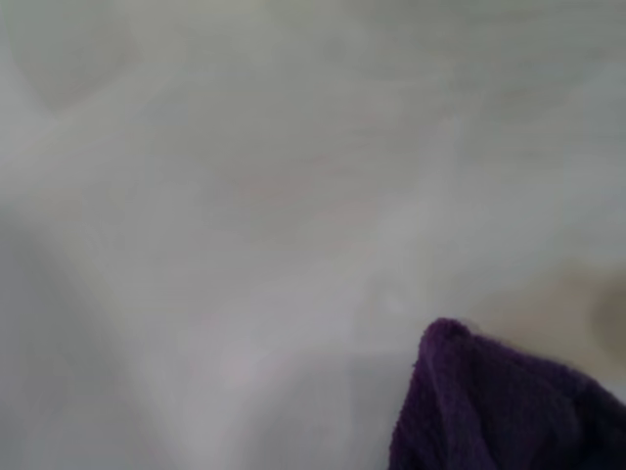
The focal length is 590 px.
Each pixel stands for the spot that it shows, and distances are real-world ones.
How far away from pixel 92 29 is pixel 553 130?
192 mm

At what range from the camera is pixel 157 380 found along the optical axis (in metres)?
0.219

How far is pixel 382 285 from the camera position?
21.0 cm

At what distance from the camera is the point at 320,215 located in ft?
0.719

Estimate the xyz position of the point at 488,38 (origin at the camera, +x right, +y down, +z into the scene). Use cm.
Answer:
(6.2, -7.3, 22.0)

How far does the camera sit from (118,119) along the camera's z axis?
24.5cm

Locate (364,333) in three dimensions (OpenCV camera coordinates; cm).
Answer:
(1.6, 3.4, 20.8)

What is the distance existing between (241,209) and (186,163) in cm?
3.1

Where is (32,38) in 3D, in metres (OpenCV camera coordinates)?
(-0.125, -0.086, 0.261)

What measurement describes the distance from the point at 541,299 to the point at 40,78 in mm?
221

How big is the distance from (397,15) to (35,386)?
0.648 ft

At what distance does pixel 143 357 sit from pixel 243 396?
41 mm

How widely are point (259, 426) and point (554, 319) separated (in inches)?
4.20

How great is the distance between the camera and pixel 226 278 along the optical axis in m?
0.221

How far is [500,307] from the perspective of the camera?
20.1 centimetres

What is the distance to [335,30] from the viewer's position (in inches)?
9.14

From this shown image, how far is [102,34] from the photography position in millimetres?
255

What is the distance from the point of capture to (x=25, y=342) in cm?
23.2
